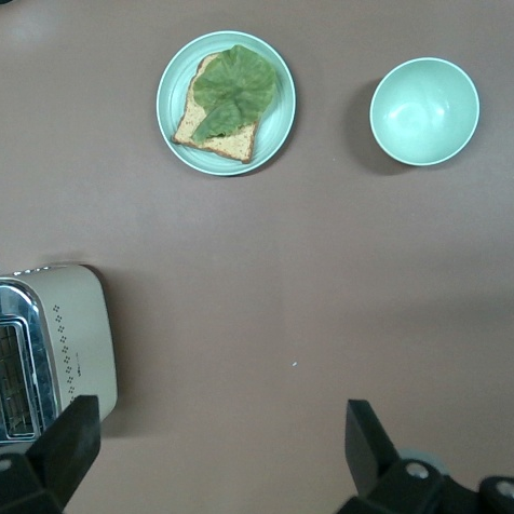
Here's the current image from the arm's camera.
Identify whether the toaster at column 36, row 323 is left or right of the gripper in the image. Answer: left
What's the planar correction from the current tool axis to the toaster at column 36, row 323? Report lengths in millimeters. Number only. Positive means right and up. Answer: [-240, -36]
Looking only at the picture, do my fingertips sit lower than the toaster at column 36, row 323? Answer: yes
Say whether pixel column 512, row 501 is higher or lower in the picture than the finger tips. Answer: lower
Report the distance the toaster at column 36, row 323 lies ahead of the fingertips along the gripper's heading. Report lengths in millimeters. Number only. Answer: 321
